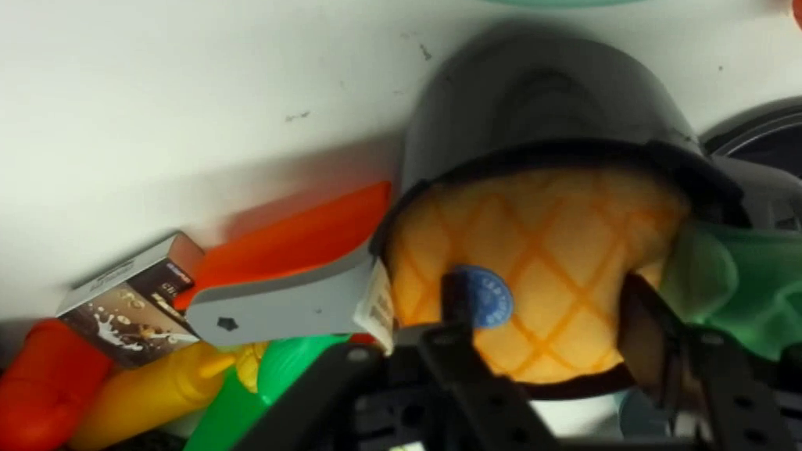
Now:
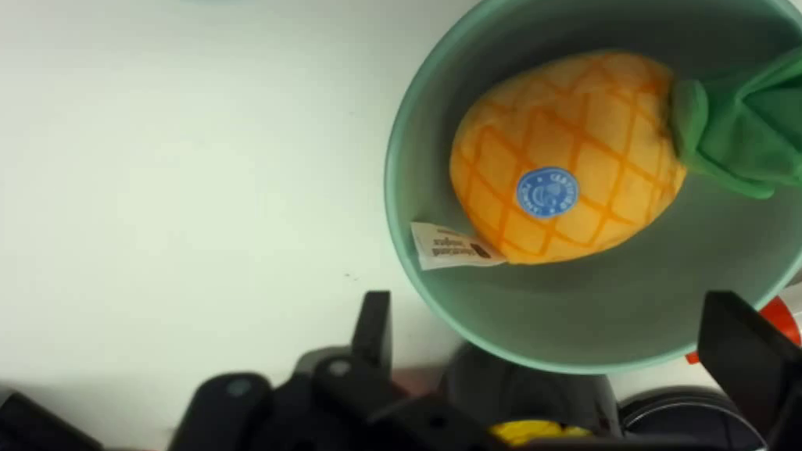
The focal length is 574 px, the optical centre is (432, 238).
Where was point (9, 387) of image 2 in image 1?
out of view
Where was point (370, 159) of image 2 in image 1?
out of view
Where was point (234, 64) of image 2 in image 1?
out of view
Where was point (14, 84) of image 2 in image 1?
out of view
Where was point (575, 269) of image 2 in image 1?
out of view
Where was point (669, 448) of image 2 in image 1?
on the gripper
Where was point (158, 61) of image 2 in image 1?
out of view
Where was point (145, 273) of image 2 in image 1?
out of view
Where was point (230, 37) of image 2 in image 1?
out of view
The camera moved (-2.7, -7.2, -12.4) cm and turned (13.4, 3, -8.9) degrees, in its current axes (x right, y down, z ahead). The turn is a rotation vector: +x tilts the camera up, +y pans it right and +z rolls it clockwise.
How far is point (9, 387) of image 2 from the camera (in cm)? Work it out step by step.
In image 1: out of view, so can't triangulate
Estimated depth ≈ 38.1 cm
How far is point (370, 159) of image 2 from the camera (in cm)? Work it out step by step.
In image 1: out of view, so can't triangulate
Estimated depth ≈ 30.4 cm
